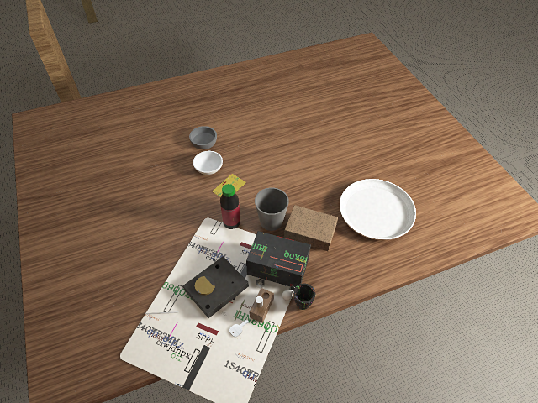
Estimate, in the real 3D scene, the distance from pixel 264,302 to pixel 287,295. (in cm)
5.8 centimeters

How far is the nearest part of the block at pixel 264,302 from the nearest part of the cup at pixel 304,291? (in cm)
4.6 centimeters

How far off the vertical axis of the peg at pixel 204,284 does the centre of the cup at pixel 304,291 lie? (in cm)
23.2 centimeters

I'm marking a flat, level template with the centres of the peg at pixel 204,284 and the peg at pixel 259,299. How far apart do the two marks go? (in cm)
13.8 centimeters

